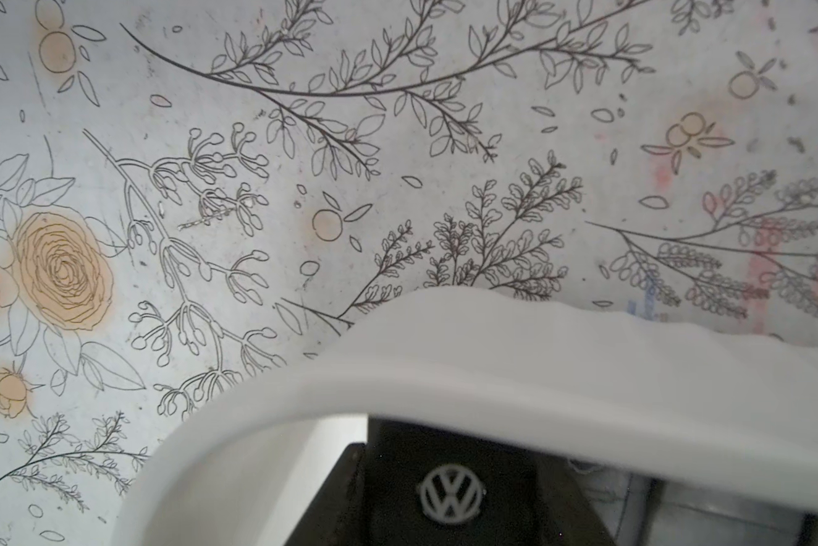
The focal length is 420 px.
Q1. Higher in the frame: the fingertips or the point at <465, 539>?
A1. The fingertips.

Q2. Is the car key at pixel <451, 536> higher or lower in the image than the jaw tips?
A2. Lower.

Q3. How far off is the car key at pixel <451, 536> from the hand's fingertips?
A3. ~21 mm.

